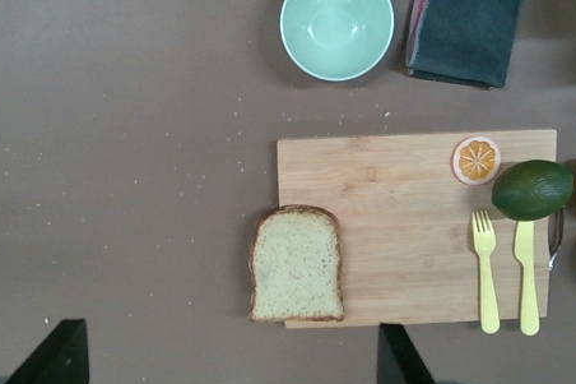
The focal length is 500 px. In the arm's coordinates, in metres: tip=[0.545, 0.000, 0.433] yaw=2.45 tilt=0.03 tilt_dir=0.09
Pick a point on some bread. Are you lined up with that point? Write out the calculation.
Bread: pixel (296, 258)
Going straight down, the gripper lands at: (264, 155)
Offset right in the image ≈ 0.037 m
Offset up in the image ≈ -0.119 m
Image right, in the arm's axes = (cos(yaw), sin(yaw)) = (cos(2.45), sin(2.45)) = (-0.770, 0.638)
Image up, in the arm's axes = (-sin(yaw), cos(yaw)) = (-0.638, -0.770)
Move = offset right · image right + offset up · image up = 0.037 · (-0.770, 0.638) + (-0.119) · (-0.638, -0.770) = (0.047, 0.115) m
New position = tip + move = (0.545, 0.000) + (0.047, 0.115) = (0.592, 0.115) m
Length of the move = √(0.047² + 0.115²) = 0.124 m
Lined up (within 0.02 m)? 0.124 ≥ 0.02, so no
